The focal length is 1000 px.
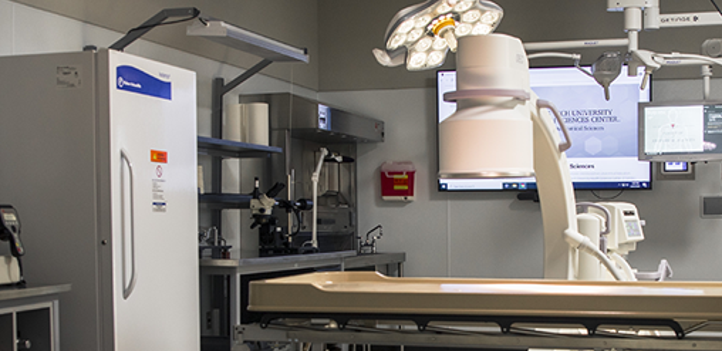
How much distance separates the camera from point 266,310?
10.8 ft

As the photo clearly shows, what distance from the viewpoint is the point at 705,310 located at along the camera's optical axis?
281cm

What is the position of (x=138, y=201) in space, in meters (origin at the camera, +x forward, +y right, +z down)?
(4.55, -1.00, 0.12)

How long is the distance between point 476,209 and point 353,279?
442 cm

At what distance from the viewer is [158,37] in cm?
603

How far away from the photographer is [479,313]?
3.04 meters

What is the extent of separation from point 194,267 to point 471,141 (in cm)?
225

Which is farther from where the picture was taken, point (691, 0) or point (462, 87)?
point (691, 0)

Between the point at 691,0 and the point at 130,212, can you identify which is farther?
the point at 691,0

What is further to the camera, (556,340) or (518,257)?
(518,257)

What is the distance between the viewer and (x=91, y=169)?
4377mm

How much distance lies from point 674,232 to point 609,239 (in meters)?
3.17

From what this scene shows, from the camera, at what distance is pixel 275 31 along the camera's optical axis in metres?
7.69

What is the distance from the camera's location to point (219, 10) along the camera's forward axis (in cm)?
683

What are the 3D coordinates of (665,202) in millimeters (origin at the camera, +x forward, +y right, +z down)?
(7693, 2374, 211)

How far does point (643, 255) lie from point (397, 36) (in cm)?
509

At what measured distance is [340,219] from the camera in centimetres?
777

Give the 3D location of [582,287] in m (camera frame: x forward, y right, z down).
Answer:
(3.31, 0.74, 0.38)

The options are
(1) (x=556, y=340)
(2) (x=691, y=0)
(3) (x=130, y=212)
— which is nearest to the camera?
(1) (x=556, y=340)

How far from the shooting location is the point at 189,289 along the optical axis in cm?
494

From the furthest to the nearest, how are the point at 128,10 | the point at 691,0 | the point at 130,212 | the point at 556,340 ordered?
1. the point at 691,0
2. the point at 128,10
3. the point at 130,212
4. the point at 556,340

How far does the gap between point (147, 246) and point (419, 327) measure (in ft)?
6.05

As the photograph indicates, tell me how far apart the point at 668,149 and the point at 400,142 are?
2.52 metres
